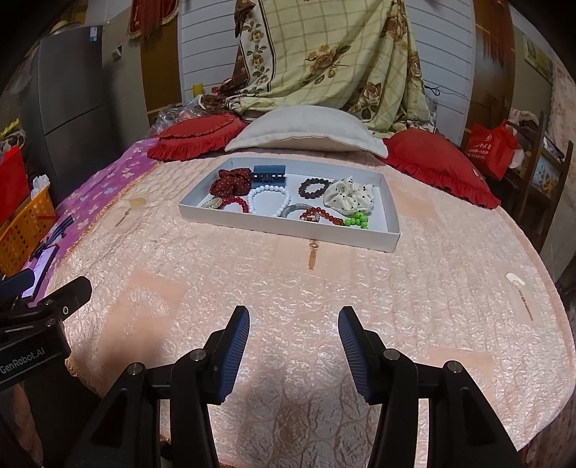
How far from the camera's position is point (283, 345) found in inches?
7.80

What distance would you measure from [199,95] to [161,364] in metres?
1.247

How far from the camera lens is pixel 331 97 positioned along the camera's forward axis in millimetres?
761

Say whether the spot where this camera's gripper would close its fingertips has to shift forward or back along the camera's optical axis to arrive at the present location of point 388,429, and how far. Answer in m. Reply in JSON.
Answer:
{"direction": "back", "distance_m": 0.088}

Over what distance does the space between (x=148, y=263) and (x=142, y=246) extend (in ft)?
0.150

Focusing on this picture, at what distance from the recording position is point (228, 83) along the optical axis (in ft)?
2.792

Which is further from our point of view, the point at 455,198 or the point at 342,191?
the point at 455,198

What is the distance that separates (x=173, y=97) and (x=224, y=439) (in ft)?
5.409

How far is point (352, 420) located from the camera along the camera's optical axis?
0.145 m

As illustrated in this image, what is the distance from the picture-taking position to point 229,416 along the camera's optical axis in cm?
14.7

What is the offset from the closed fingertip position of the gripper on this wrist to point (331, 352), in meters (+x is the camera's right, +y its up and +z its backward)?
(0.038, -0.054, -0.063)

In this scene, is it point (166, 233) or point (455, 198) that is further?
point (455, 198)

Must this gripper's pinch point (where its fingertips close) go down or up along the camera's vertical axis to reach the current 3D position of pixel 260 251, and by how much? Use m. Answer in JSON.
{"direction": "up", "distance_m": 0.042}

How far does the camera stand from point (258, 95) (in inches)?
33.83

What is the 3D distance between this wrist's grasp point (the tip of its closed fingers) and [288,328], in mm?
89

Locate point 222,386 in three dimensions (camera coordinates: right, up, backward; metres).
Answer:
(-0.023, -0.045, -0.065)

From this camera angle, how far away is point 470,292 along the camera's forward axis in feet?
0.765

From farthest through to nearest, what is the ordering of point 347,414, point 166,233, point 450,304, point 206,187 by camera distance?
point 206,187 > point 166,233 > point 450,304 > point 347,414

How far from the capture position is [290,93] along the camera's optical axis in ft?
2.830

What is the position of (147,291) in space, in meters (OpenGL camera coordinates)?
(-0.178, -0.045, -0.235)

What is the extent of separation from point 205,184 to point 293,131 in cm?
27.4

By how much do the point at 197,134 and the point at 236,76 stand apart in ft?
2.041

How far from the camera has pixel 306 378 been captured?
0.572 ft

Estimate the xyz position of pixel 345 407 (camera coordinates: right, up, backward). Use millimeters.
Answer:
(47, -130, -154)

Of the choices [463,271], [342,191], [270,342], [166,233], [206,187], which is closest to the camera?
[270,342]

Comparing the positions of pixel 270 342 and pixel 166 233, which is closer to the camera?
pixel 270 342

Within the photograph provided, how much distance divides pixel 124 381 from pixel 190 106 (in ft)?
4.117
